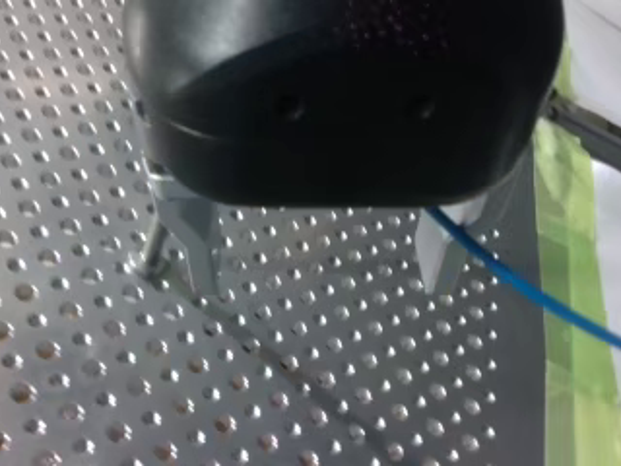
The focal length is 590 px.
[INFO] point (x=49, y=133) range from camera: 30.0 cm
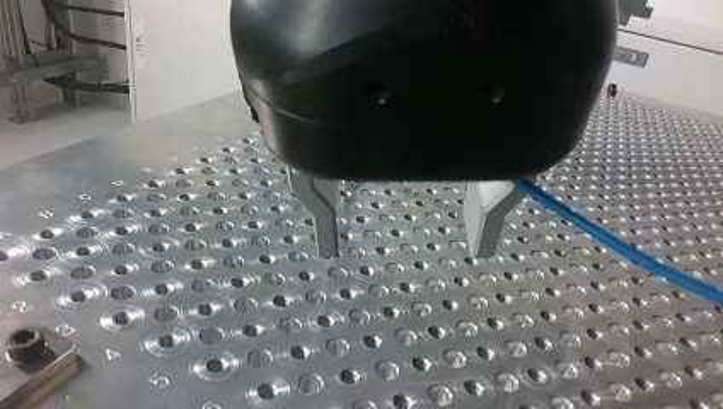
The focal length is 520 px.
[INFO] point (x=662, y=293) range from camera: 26.2 cm
